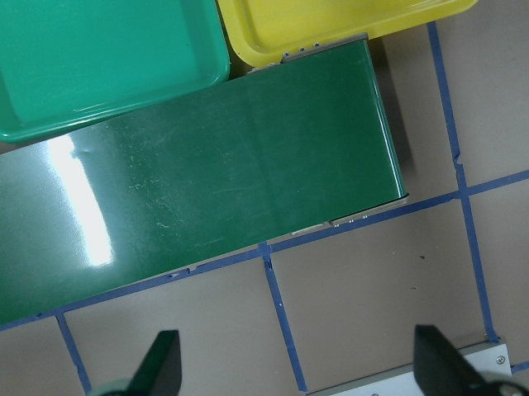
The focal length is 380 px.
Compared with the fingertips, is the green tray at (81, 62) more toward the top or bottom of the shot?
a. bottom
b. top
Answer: b
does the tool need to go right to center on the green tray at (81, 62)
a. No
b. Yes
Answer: a
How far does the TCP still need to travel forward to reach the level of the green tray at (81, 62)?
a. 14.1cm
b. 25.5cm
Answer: b
